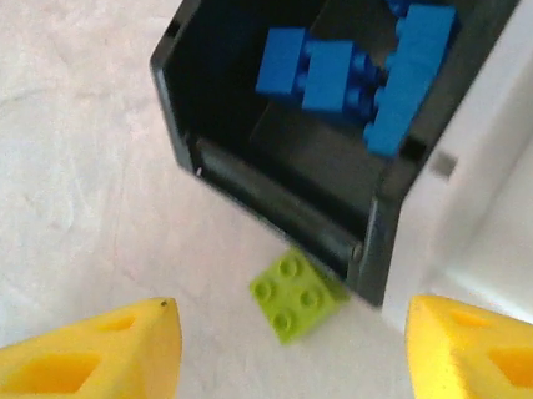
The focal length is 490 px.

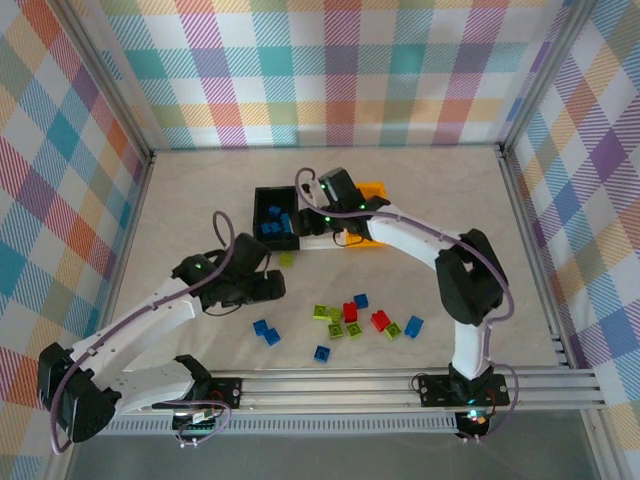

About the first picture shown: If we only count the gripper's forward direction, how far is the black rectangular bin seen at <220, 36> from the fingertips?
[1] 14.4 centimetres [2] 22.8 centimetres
1
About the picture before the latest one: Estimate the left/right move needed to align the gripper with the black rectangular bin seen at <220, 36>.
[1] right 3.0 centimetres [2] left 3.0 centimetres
2
